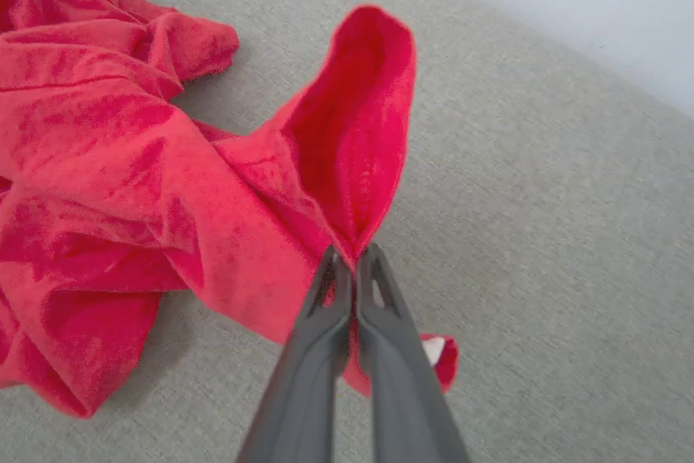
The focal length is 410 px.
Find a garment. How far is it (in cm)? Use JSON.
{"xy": [121, 205], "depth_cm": 16.2}
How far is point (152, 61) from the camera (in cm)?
21.9
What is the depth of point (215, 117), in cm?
25.1
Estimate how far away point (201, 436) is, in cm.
18.8
